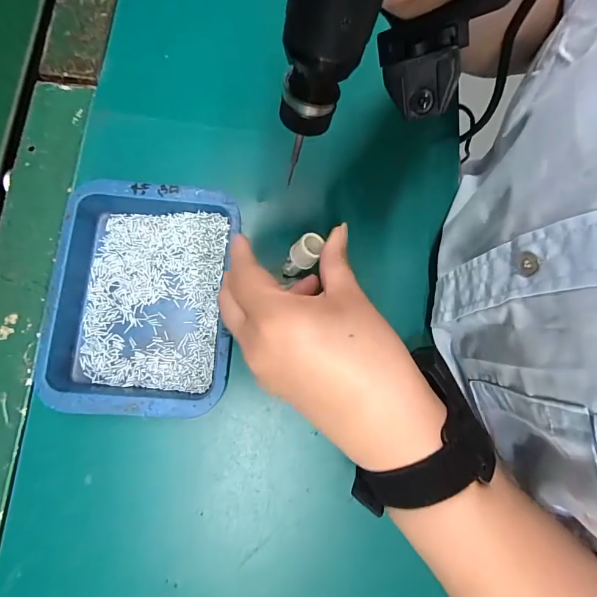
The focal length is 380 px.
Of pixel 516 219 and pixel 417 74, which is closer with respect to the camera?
pixel 417 74

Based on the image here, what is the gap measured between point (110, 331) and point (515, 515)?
27.7 cm

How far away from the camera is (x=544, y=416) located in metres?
0.18

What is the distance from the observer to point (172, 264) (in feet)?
0.92

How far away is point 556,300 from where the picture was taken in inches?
6.74

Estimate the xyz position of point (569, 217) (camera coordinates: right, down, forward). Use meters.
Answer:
(0.124, -0.037, 0.172)

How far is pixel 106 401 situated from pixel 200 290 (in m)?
0.10

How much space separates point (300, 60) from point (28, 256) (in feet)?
0.81

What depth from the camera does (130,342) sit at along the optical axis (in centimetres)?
26.7

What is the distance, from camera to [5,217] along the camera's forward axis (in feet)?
0.93

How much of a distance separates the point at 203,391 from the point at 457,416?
0.16m

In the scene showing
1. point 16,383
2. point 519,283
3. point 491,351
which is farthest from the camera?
point 16,383

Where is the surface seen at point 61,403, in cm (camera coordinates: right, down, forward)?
(-14.9, 6.6, 23.6)

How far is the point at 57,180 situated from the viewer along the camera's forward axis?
0.29 m

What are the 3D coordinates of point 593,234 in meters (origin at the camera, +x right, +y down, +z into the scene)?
(0.128, -0.028, 0.163)

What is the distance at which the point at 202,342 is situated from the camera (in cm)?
26.9

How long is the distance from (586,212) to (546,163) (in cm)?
3.4

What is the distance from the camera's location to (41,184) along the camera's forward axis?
0.29 m

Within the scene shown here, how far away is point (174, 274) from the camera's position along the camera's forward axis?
0.28m

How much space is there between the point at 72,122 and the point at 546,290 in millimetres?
348

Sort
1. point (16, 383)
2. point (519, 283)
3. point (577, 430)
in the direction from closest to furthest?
1. point (577, 430)
2. point (519, 283)
3. point (16, 383)

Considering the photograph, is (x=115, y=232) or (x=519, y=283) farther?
(x=115, y=232)
